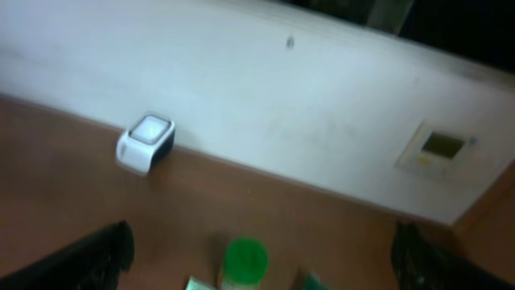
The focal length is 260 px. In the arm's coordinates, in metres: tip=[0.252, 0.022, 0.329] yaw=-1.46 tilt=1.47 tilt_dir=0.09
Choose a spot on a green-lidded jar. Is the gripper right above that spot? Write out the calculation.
Green-lidded jar: pixel (245, 261)
Going straight down, the gripper lands: below the image
Error right in the image ≈ 0.047 m
Error up in the image ≈ 0.176 m
Image right, in the arm's axes = (cos(yaw), sin(yaw)) = (cos(-1.46), sin(-1.46)) = (0.111, -0.994)
Image up, in the arm's axes = (-sin(yaw), cos(yaw)) = (0.994, 0.111)
Move = error right · image right + error up · image up = 0.047 · (0.111, -0.994) + 0.176 · (0.994, 0.111) = (0.180, -0.027) m
Target = tip + move = (0.252, 0.022) + (0.180, -0.027) = (0.432, -0.005) m
Length of the move = √(0.180² + (-0.027)²) = 0.182 m
Lined up (within 0.02 m)? 0.182 ≥ 0.02, so no
